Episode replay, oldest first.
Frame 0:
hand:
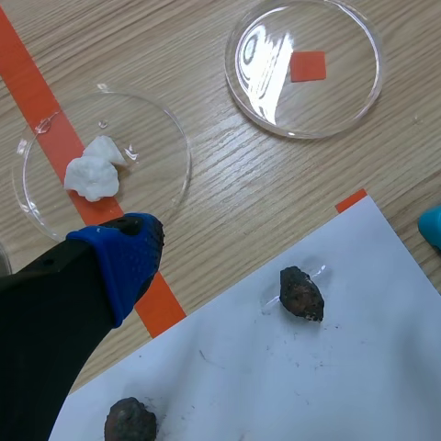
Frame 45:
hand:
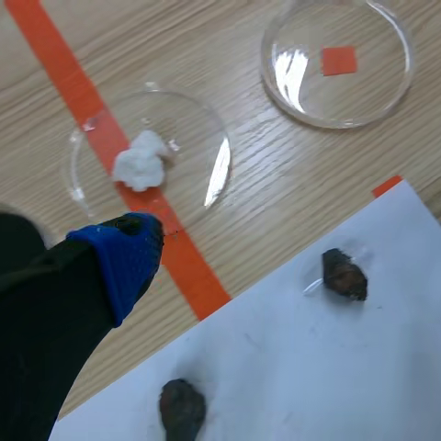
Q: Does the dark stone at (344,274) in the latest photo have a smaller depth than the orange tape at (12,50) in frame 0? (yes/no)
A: Yes
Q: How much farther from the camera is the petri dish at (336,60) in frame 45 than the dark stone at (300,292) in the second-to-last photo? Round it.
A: 5 cm
